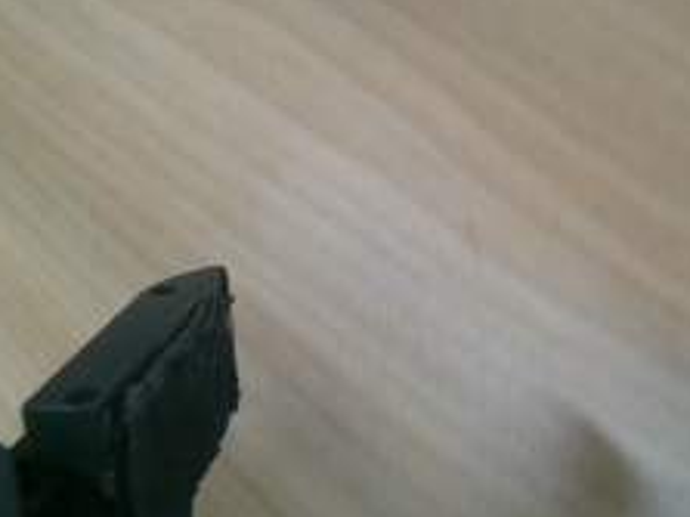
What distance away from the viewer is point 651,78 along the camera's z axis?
0.16 m

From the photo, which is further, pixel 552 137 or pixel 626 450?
pixel 552 137

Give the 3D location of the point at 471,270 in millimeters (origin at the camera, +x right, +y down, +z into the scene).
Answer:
(25, 2, 129)

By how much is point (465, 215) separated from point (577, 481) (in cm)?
5.5

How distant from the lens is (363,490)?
11.0 centimetres

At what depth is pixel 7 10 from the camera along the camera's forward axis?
0.523ft

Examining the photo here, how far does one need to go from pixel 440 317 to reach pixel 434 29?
7.7 centimetres

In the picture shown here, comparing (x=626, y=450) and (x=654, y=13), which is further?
(x=654, y=13)

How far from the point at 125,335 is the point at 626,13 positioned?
0.499 feet

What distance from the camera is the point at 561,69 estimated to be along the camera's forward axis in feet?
0.52

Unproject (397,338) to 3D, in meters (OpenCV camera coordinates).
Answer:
(0.010, 0.015, 0.122)

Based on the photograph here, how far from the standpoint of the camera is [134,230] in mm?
132

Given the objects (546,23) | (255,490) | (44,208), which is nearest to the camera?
(255,490)

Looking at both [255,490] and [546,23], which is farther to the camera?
[546,23]

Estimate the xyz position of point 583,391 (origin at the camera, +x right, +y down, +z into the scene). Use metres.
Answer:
(0.043, 0.024, 0.117)

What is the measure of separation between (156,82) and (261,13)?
31mm

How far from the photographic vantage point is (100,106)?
0.480 ft

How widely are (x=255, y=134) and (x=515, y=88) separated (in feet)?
0.20

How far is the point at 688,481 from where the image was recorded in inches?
4.32

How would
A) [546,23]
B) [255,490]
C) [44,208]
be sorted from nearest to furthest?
[255,490], [44,208], [546,23]

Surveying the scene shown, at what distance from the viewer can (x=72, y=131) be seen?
14.3 centimetres

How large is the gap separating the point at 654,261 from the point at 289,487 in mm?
83

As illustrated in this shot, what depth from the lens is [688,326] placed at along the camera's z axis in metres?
0.12
